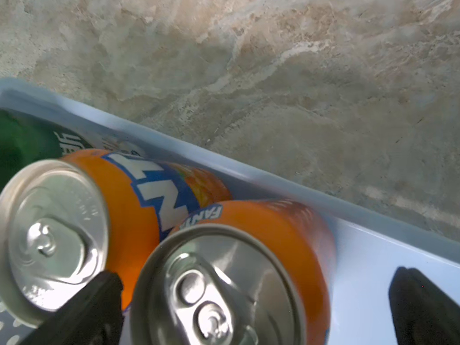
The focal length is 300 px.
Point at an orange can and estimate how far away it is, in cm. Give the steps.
Pixel: (232, 295)
Edges: (133, 303), (329, 321)
Size in pixels = √((329 − 133)² + (321 − 303)²) = 197 px
True size ≈ 6.0 cm
Distance from the camera = focal length × true size / size in pixels = 300 × 6.0 / 197 = 9.1 cm
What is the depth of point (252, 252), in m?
0.087
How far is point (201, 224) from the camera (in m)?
0.089
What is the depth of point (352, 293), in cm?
17.4
